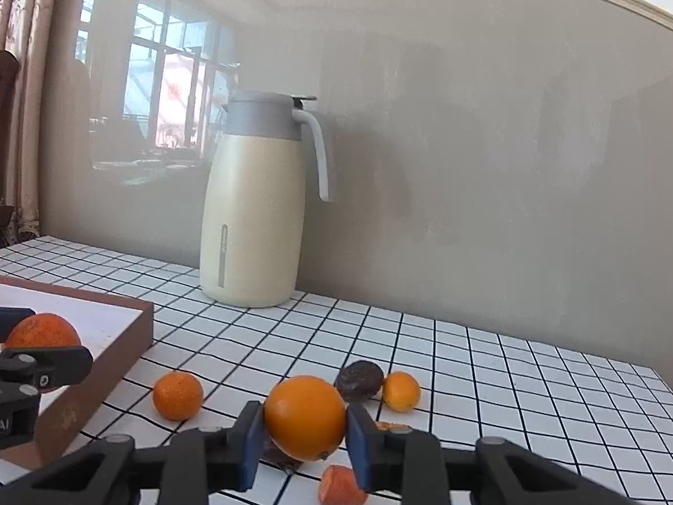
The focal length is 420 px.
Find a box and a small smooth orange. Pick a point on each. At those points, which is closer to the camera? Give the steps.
Box: at (121, 334), depth ≈ 34.4 cm
Small smooth orange: at (304, 409), depth ≈ 13.6 cm
Compare the depths: 13.6 < 34.4
Closer to the camera: small smooth orange
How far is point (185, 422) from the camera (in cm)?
31.6
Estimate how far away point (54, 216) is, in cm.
78.5
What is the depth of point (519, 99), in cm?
48.0
